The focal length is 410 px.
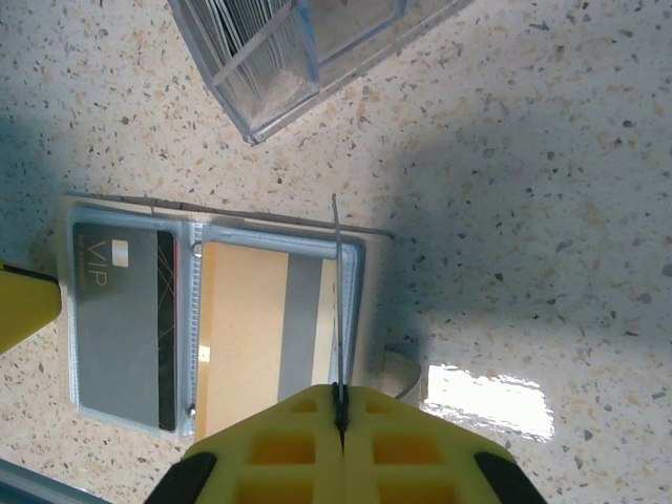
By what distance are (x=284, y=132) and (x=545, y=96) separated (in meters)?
0.087

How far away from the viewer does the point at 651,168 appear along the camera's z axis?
0.382ft

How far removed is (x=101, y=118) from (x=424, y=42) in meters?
0.138

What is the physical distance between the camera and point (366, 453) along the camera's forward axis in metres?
0.064

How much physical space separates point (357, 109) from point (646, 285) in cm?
10.5

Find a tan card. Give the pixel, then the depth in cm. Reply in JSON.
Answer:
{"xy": [242, 326], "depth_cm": 15.7}

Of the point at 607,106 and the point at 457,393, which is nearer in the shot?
the point at 607,106

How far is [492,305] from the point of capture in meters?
0.136

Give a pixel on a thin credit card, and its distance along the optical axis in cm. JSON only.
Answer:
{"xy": [336, 294], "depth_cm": 13.9}

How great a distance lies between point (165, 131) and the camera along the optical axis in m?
0.167

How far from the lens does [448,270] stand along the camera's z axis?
0.139m

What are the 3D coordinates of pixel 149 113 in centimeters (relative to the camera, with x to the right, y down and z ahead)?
(-7.8, -5.9, 16.8)

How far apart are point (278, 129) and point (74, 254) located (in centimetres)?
10.8

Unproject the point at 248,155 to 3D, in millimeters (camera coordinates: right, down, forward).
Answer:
(-34, -38, 157)

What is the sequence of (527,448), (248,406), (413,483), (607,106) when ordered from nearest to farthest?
(413,483) < (607,106) < (527,448) < (248,406)

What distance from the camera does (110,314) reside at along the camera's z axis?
0.176m

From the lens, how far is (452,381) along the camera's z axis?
0.471ft

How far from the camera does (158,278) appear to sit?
16.6cm

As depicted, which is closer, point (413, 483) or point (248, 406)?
point (413, 483)
